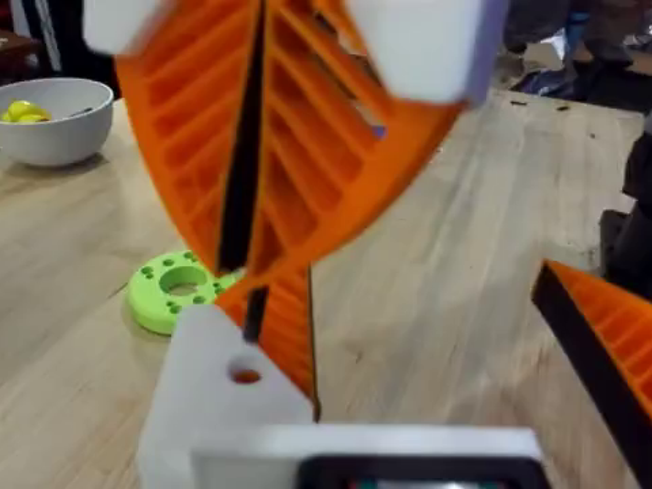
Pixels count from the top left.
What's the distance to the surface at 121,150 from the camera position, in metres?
Close to 0.638 metres.

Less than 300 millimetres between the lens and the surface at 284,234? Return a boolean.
true

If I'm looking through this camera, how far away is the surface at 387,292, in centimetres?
43.9 centimetres, roughly.

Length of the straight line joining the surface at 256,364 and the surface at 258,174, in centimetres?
Looks like 5.0 centimetres.

